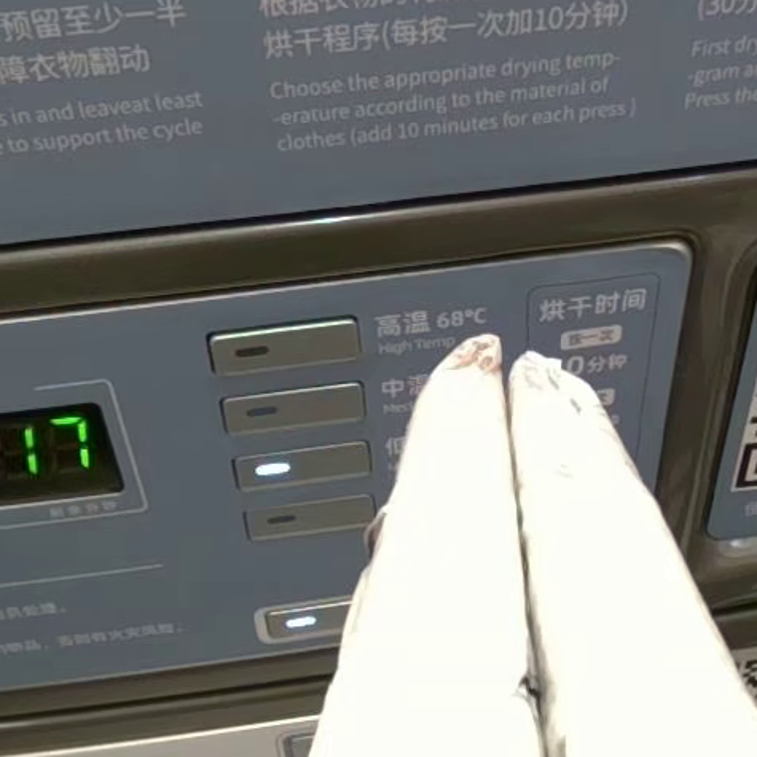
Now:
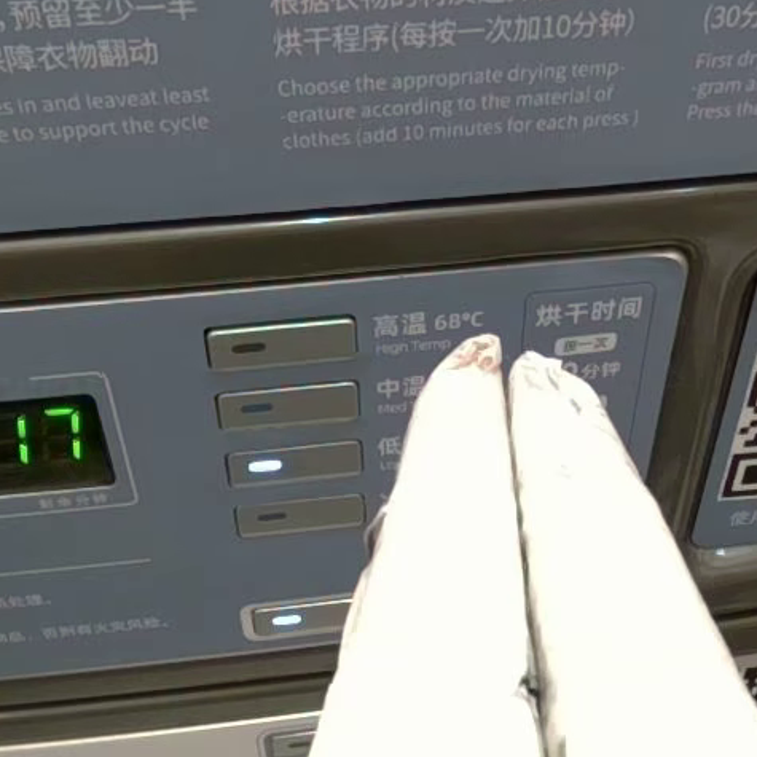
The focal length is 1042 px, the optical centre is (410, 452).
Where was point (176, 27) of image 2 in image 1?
[165, 33]
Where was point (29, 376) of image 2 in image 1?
[35, 386]
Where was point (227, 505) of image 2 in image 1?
[236, 509]
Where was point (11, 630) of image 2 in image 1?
[27, 638]
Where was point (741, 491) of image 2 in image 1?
[755, 481]
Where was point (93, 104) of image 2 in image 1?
[86, 113]
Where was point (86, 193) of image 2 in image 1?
[83, 202]
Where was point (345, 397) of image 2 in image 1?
[350, 398]
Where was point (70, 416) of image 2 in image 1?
[77, 425]
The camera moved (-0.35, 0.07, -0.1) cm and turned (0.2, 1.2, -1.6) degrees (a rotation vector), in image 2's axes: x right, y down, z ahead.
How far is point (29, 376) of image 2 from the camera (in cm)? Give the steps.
In image 1: (35, 386)
Lens distortion: small
Corrected for the turn = (35, 386) rotated by (-0.2, -1.2, 1.6) degrees = (12, 378)
Parallax in x = 12 - 29 = -17 px
Pixels from centre = 12 - 410 = -398 px
Depth = (focal length * move right - pixels from centre * move ahead) / parallax = (1042 * (-0.35) - (-398) * (-0.1)) / (-17) = (-364.7 - 39.8) / (-17) = -404.5 / (-17) = 23.8 cm
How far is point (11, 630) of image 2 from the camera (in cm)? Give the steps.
In image 1: (27, 638)
Lens distortion: small
Corrected for the turn = (27, 638) rotated by (-0.2, -1.2, 1.6) degrees = (-3, 632)
Parallax in x = -3 - 11 = -14 px
Pixels from centre = -3 - 410 = -413 px
Depth = (focal length * move right - pixels from centre * move ahead) / parallax = (1042 * (-0.35) - (-413) * (-0.1)) / (-14) = (-364.7 - 41.3) / (-14) = -406 / (-14) = 29.0 cm
